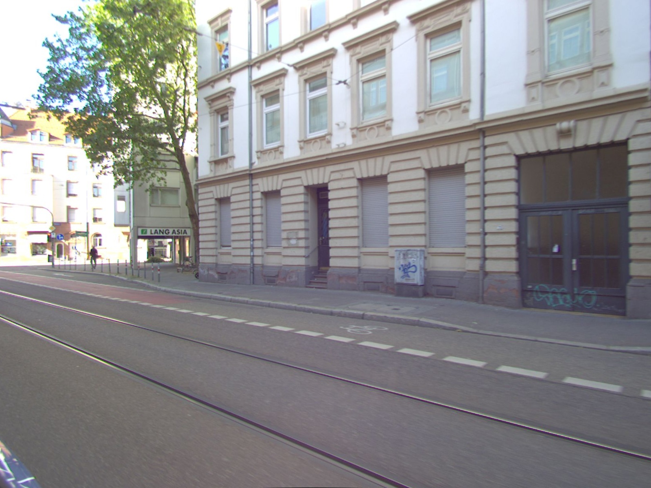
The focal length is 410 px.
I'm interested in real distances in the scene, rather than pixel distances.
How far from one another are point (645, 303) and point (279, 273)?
10401mm

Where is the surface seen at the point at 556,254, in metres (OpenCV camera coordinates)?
(5.28, 0.23, 9.43)

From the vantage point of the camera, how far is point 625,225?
8.57m

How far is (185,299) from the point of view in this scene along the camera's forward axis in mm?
12754

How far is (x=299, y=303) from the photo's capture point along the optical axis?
34.9ft

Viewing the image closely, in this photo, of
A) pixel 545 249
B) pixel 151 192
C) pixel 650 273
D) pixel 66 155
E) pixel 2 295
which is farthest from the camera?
pixel 66 155

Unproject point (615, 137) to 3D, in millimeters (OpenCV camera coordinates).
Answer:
(5955, -2124, 8478)

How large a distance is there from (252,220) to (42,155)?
5365 cm

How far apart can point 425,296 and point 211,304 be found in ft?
19.6

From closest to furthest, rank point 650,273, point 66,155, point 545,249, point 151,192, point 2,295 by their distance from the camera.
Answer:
1. point 650,273
2. point 545,249
3. point 2,295
4. point 151,192
5. point 66,155

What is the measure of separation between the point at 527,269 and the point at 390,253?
3.71m

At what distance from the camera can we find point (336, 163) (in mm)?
13213

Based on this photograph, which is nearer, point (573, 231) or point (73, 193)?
point (573, 231)

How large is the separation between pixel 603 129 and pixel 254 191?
11161mm

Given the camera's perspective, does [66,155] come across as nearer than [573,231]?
No

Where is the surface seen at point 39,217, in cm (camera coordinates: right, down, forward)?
(-3840, -342, 5356)

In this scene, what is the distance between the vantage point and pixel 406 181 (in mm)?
11623

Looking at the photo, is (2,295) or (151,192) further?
(151,192)

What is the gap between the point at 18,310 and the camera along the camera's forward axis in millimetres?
10095

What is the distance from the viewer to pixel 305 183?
1407 centimetres

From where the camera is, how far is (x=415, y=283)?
435 inches

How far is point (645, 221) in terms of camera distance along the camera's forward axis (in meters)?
8.17

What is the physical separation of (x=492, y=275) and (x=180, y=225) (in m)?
27.0
